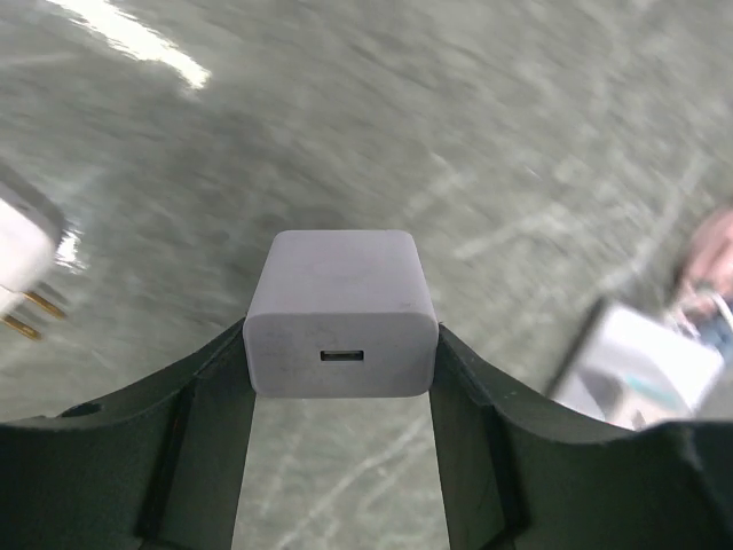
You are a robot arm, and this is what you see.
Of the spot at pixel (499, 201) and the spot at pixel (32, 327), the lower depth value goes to the spot at pixel (32, 327).
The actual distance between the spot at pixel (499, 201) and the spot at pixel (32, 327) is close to 24.1cm.
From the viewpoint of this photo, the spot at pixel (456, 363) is 10.6cm away.
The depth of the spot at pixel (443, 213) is 25.1cm.
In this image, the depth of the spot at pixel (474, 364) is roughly 10.4cm.
